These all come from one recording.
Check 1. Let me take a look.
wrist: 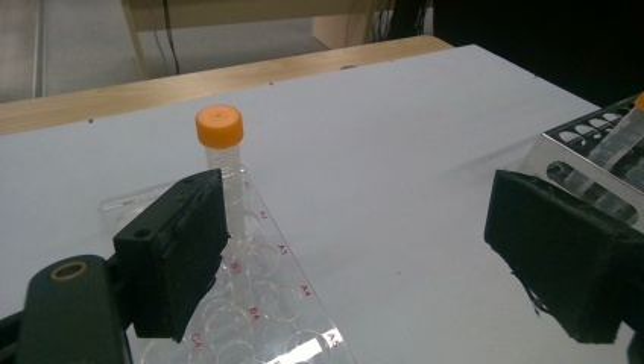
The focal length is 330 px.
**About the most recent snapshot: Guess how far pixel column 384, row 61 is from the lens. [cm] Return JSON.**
{"value_cm": 54.4}

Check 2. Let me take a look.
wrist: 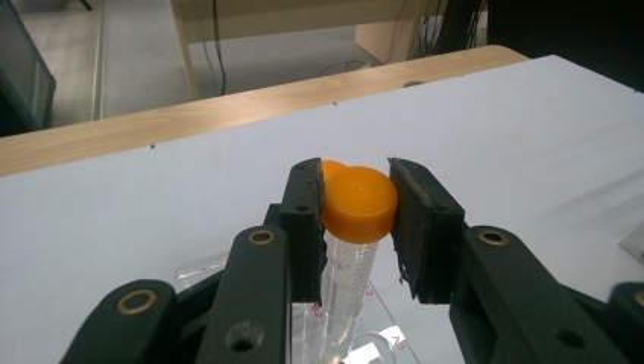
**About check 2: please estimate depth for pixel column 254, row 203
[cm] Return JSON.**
{"value_cm": 26.9}

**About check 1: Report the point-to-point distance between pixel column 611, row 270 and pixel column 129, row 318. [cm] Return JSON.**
{"value_cm": 9.5}

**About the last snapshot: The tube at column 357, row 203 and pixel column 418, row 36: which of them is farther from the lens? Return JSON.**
{"value": "pixel column 418, row 36"}

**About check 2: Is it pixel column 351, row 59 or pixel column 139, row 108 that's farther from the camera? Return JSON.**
{"value": "pixel column 351, row 59"}

